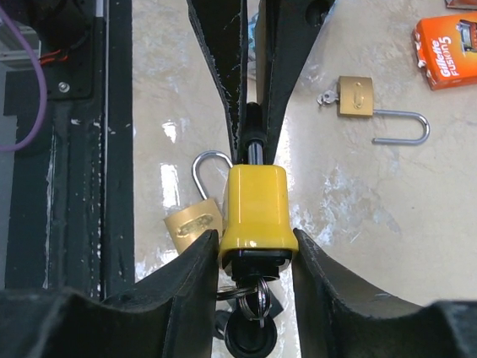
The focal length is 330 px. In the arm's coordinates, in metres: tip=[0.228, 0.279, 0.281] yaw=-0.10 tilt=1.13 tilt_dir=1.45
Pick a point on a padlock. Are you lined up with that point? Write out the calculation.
Padlock: at (187, 225)
Where the gripper would land if it went straight down: (255, 236)
Gap right in the picture ≈ -0.076 m
Gap up in the picture ≈ 0.047 m
Picture right, in the arm's axes = (cos(yaw), sin(yaw)) = (cos(-0.10), sin(-0.10)) = (0.995, -0.100)
Picture up, in the arm's axes = (-sin(yaw), cos(yaw)) = (0.100, 0.995)
Move = gap right × picture right + gap up × picture up = -0.076 × (0.995, -0.100) + 0.047 × (0.100, 0.995) = (-0.071, 0.054) m
Goal = tip + move = (0.228, 0.279) + (-0.071, 0.054) = (0.157, 0.333) m
Length of the move = √((-0.071)² + 0.054²) = 0.089 m
Lined up (within 0.02 m)? 0.089 ≥ 0.02, so no
